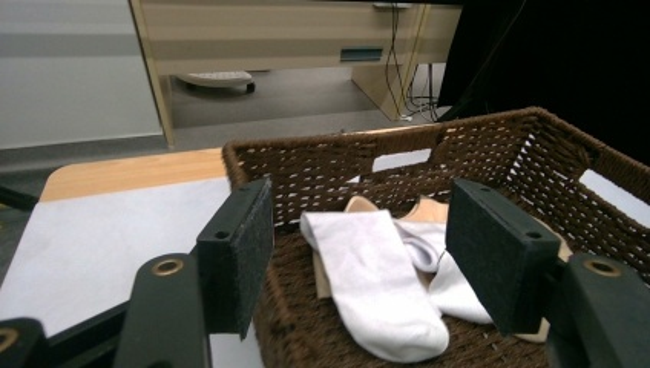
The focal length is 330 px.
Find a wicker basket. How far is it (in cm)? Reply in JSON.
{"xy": [517, 151], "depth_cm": 43.8}
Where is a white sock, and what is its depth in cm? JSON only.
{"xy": [393, 324], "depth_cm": 27.2}
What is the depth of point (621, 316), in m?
0.052
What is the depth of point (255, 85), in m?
2.063
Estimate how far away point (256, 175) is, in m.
0.314
